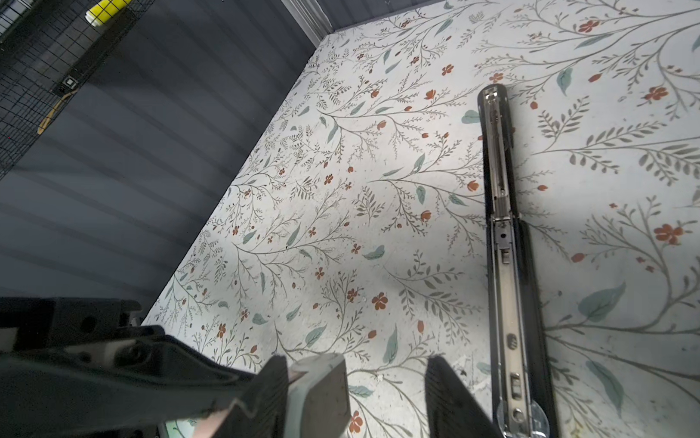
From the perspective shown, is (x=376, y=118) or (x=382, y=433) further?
(x=376, y=118)

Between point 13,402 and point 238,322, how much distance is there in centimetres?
33.0

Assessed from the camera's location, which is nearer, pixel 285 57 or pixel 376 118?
pixel 376 118

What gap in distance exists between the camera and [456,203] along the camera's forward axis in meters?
0.28

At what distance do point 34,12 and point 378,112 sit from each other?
1.675ft

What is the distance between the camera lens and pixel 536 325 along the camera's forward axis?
19.2cm

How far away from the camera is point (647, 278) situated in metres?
0.18

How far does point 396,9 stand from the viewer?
56.6cm

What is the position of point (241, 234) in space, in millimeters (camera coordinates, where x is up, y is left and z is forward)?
(-24, 186, 503)

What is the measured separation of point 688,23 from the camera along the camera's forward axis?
22.6 cm

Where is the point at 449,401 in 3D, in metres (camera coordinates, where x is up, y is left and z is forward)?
(-0.043, -0.026, 0.075)

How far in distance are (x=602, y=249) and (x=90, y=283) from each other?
746 millimetres

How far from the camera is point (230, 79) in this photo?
24.37 inches

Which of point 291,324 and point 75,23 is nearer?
point 291,324

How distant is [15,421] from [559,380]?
25.6 centimetres

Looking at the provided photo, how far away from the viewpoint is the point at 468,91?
33.7cm

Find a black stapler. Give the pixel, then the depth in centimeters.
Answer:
(510, 268), 20.6 centimeters

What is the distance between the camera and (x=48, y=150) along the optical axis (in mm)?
471
